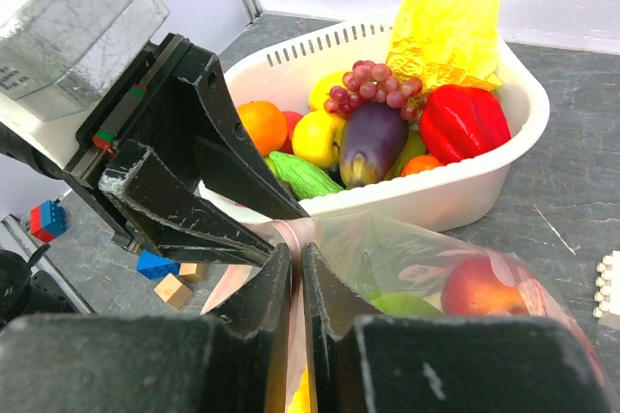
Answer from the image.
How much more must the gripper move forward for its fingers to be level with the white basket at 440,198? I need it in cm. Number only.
14.7
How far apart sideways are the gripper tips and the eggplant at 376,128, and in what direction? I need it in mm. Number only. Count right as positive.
83
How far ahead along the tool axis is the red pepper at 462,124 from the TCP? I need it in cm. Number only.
19.2
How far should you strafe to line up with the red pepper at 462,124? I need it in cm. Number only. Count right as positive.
15.0
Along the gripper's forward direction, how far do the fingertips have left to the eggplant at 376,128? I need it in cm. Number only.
23.6
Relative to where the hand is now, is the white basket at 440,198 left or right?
right
